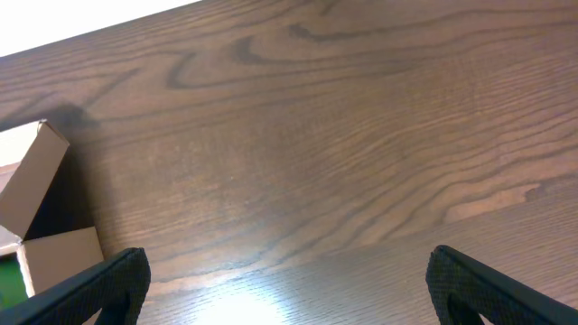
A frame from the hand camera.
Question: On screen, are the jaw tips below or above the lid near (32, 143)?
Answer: below

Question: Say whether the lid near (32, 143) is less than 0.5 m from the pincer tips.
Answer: yes

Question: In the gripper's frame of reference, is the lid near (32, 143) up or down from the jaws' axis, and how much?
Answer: down by 0.040 m

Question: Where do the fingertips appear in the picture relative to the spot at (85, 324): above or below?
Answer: above

